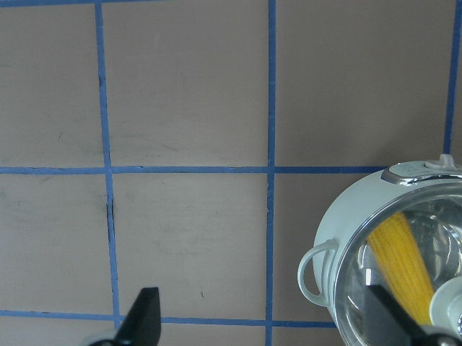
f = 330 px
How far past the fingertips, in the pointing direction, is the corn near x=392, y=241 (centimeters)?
21.8 centimetres.
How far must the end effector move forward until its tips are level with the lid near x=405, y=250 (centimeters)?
21.8 centimetres.
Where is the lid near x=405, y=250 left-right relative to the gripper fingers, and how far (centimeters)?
18.5 centimetres right.
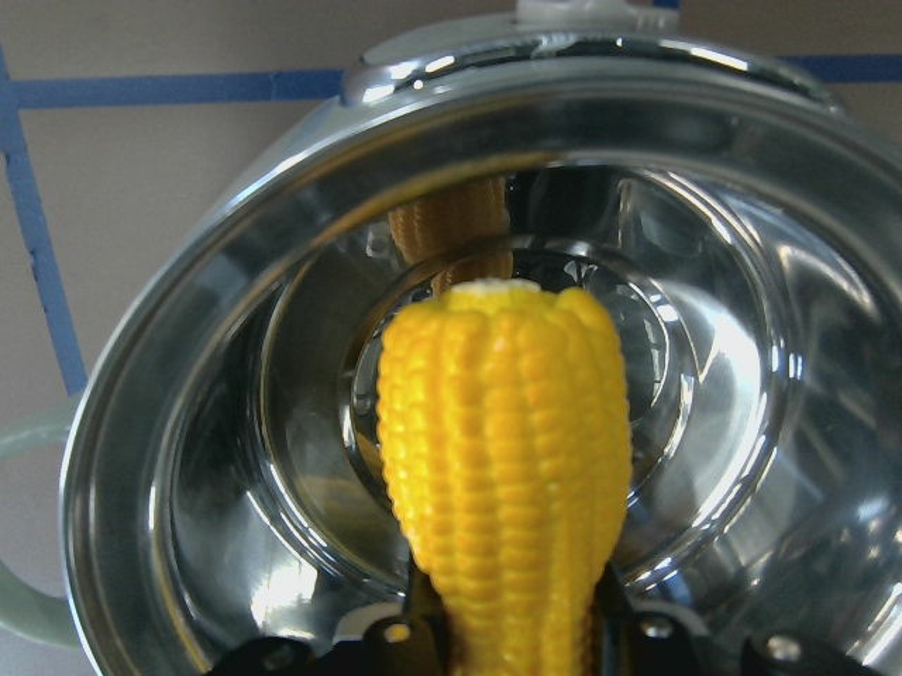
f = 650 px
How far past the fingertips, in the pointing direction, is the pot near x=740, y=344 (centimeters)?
7.8 centimetres.
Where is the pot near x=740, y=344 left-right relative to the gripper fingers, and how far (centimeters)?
9.0 centimetres right.
